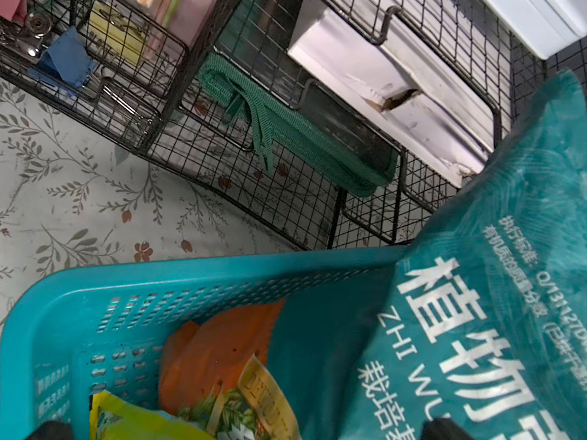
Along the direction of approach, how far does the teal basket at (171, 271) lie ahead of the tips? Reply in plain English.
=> Projected onto the approach axis, the distance from the fingertips to the teal basket at (171, 271) comes to 0.112 m.
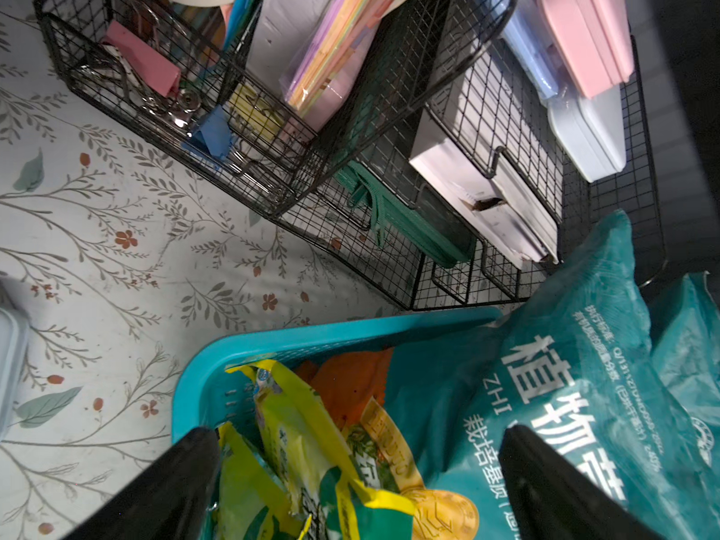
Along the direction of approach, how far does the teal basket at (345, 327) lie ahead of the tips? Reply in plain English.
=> Projected onto the approach axis, the distance from the fingertips to the teal basket at (345, 327) comes to 0.126 m.
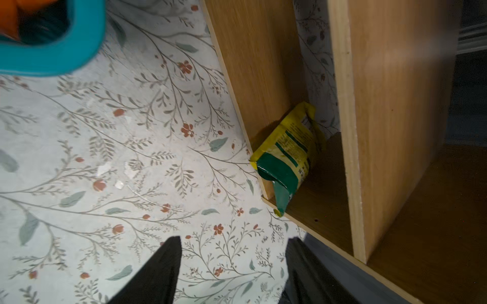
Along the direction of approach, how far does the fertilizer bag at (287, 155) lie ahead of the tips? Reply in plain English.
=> Projected onto the approach axis, the distance from the fingertips to the fertilizer bag at (287, 155) comes to 0.168 m.
